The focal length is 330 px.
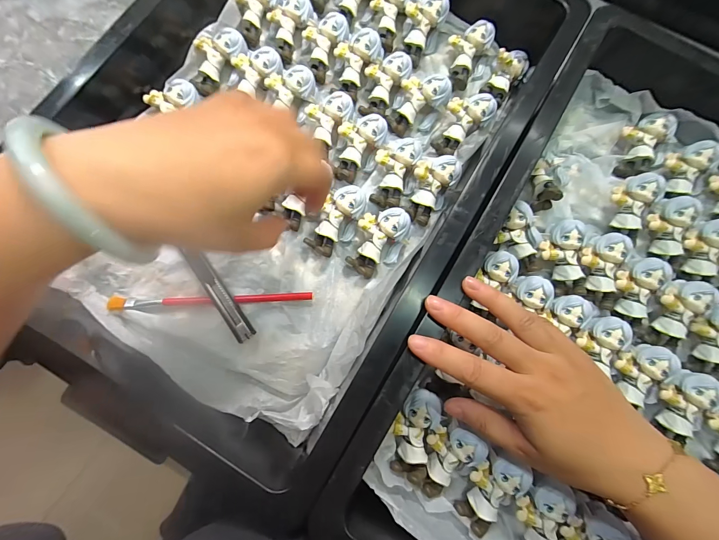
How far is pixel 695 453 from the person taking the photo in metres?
0.265

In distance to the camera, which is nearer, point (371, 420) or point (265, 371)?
point (371, 420)

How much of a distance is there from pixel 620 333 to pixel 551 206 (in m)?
0.113

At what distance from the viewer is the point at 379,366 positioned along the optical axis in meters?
0.209

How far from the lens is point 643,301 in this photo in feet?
0.873

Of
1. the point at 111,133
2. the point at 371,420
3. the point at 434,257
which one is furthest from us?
the point at 434,257

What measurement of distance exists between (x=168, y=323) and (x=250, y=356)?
73 mm

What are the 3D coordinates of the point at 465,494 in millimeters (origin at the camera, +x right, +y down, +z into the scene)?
(80, 170, 249)

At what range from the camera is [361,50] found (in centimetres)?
29.2

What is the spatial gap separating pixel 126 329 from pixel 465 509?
30.2cm

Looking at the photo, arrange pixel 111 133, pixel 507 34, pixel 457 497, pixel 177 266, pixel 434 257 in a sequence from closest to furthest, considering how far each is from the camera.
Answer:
pixel 111 133 < pixel 434 257 < pixel 457 497 < pixel 177 266 < pixel 507 34

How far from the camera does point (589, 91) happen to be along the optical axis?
305 mm

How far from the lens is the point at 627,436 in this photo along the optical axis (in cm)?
18.1

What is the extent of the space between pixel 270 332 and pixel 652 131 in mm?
372

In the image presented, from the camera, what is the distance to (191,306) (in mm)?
275

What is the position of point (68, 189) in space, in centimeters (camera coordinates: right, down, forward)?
(-10.3, -2.8, 11.6)

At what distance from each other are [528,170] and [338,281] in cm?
16.8

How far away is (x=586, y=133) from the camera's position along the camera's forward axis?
0.310 meters

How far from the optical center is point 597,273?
10.75 inches

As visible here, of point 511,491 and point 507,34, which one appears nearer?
point 511,491

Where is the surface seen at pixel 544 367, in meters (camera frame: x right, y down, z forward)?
(0.109, 0.057, 0.193)

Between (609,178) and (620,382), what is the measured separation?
0.585 feet

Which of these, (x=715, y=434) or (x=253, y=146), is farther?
(x=715, y=434)
